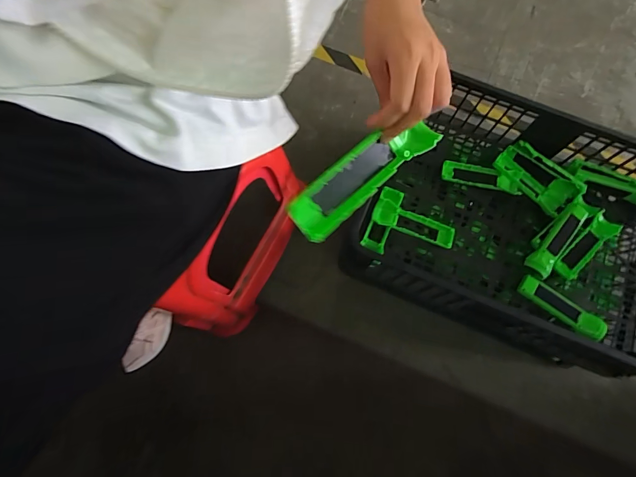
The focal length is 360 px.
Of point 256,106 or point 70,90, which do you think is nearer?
point 70,90

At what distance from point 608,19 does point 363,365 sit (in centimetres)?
115.8

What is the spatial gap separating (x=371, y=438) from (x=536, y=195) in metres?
0.631

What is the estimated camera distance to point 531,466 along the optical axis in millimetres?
769

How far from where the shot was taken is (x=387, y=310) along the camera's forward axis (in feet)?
2.812

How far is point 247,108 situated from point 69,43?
4.49 inches

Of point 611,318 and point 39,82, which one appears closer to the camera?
point 39,82

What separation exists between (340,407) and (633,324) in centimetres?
61.7

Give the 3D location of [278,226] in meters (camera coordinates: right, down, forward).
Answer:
(-0.076, -0.024, 0.705)

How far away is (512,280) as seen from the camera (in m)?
0.715

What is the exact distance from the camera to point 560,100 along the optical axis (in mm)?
935

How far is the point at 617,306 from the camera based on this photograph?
711 mm

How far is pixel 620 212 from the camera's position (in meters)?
0.776

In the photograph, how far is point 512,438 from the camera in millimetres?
783

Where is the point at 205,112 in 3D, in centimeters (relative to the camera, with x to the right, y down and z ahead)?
(-7.5, -8.5, 24.7)

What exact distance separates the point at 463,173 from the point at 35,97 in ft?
2.364

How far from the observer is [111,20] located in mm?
208

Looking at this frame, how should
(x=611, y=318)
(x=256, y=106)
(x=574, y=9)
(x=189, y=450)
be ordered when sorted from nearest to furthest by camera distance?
1. (x=256, y=106)
2. (x=611, y=318)
3. (x=189, y=450)
4. (x=574, y=9)

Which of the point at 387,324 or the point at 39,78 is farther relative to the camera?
the point at 387,324

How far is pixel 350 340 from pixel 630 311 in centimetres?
56.8

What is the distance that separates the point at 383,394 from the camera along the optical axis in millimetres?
830

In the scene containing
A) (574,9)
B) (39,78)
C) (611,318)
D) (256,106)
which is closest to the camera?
(39,78)

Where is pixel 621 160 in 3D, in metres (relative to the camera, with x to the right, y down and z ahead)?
(0.610, -0.156, 0.713)
